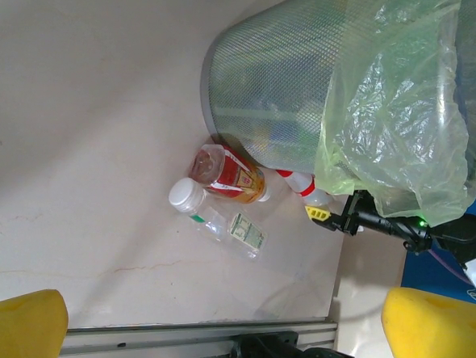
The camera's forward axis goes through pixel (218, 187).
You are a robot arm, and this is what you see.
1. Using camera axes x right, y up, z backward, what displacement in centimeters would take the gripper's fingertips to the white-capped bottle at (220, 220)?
(0.2, -0.7, -31.2)
